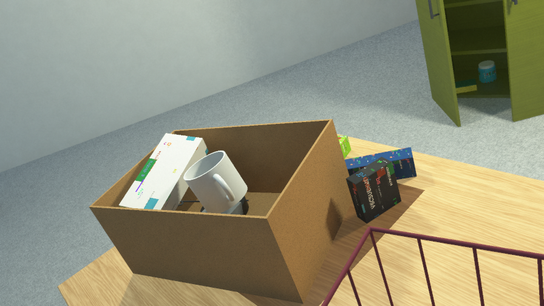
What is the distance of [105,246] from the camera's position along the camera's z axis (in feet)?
7.20

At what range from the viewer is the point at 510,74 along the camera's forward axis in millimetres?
1846

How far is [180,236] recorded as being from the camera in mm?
716

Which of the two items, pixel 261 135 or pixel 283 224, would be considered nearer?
pixel 283 224

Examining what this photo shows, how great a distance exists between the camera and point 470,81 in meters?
2.28

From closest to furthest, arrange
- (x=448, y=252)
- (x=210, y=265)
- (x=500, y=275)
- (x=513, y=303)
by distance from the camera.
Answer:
(x=513, y=303)
(x=500, y=275)
(x=448, y=252)
(x=210, y=265)

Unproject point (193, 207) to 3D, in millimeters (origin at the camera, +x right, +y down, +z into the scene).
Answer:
(-176, 124, 1002)

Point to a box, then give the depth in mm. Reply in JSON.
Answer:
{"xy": [374, 189], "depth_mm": 757}

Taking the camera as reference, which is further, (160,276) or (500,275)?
(160,276)

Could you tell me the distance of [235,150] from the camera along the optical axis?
924 millimetres

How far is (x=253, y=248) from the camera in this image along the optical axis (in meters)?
0.65

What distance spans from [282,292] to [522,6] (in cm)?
160.1

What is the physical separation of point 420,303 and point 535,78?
161.7 cm

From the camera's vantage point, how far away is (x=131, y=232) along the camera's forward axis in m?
0.78

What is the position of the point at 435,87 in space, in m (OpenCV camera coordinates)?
(0.823, -0.332, 2.246)

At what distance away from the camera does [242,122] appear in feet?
9.64

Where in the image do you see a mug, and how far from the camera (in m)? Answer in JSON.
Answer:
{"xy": [215, 182], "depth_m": 0.737}

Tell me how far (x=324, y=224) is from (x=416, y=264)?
0.513 ft

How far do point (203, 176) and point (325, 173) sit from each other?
7.97 inches
